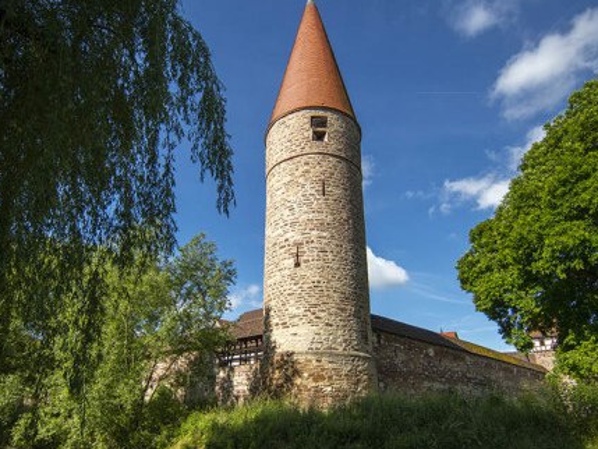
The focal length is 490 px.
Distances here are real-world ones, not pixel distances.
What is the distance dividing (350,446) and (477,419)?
273 cm

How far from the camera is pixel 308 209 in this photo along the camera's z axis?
50.9 ft

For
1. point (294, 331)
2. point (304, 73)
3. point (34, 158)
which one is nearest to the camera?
point (34, 158)

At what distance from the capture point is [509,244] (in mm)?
12990

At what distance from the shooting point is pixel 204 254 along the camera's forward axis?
17.0 metres

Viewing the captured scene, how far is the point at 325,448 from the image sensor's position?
1062cm

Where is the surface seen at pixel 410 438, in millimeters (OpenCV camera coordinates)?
(2189, 4188, 9420)

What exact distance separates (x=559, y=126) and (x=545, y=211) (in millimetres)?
3357

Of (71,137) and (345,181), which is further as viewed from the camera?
(345,181)

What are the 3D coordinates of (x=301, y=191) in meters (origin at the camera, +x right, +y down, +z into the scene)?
(0.11, -1.04, 15.77)

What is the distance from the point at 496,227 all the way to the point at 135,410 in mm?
12130

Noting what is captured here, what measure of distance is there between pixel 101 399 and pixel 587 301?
13.4m

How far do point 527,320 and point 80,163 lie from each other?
12.0m

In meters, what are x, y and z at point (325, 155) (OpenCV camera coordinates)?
(0.89, -2.25, 16.10)

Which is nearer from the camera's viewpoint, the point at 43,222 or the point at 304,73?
the point at 43,222

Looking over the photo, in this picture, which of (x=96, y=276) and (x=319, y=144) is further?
(x=319, y=144)

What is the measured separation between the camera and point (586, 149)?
498 inches

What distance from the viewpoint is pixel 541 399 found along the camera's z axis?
384 inches

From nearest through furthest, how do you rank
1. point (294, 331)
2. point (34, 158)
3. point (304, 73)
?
point (34, 158) < point (294, 331) < point (304, 73)

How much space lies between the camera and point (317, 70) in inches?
699

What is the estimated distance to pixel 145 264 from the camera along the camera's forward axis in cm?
557

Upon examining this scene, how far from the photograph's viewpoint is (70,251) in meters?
5.03

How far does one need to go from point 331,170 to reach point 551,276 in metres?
7.26
